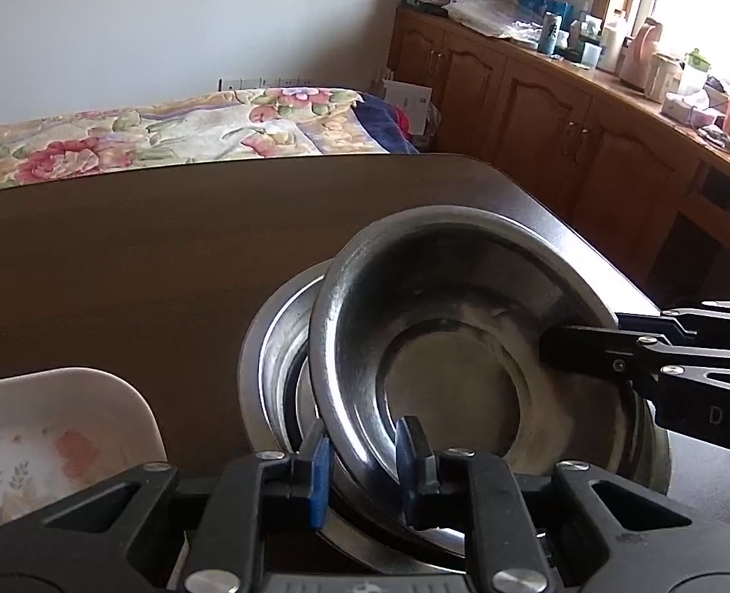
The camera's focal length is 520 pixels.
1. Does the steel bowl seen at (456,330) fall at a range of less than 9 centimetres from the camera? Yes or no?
No.
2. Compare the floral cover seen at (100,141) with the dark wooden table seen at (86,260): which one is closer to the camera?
The dark wooden table.
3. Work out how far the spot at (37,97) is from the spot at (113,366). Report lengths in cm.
About 192.0 centimetres.
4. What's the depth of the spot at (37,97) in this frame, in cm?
About 158.5 centimetres.
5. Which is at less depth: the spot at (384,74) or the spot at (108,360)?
The spot at (108,360).
